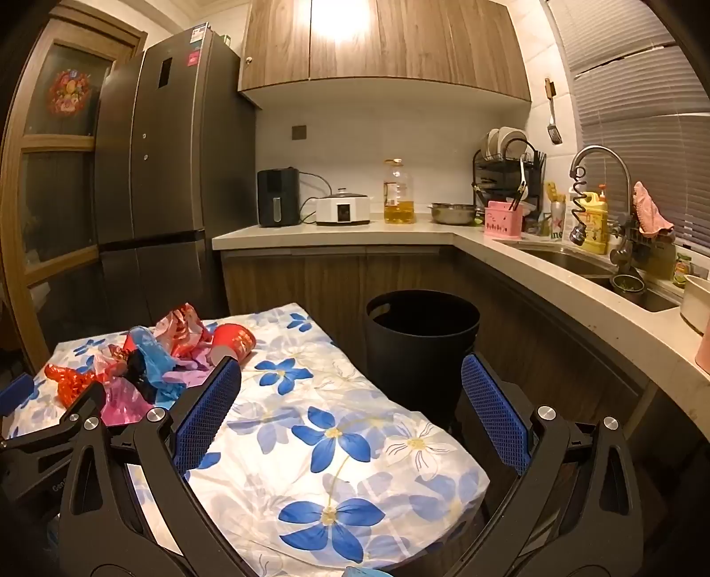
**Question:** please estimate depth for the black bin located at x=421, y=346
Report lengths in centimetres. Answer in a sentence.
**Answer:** The black bin located at x=421, y=346 is at a depth of 39.9 centimeters.

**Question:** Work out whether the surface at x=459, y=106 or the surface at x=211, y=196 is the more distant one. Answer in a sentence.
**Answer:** Between the surface at x=211, y=196 and the surface at x=459, y=106, the one that lies farther from the camera is the surface at x=459, y=106.

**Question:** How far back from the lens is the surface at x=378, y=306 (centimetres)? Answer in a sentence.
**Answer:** The photo places the surface at x=378, y=306 at a depth of 58.9 centimeters.

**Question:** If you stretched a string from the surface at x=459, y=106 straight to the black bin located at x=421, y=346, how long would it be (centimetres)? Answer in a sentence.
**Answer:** The distance from the surface at x=459, y=106 to the black bin located at x=421, y=346 is 155.5 centimeters.

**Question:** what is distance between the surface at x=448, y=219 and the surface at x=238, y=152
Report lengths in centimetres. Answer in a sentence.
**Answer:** The segment joining the surface at x=448, y=219 and the surface at x=238, y=152 has a length of 113.4 centimeters.

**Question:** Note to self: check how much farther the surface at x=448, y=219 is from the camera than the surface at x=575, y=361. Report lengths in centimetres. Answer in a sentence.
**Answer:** Compared with the surface at x=575, y=361, the surface at x=448, y=219 is farther from the lens by 95.4 centimeters.

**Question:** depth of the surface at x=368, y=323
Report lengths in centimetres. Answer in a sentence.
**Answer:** Measured from the camera, the surface at x=368, y=323 is 46.5 centimeters away.

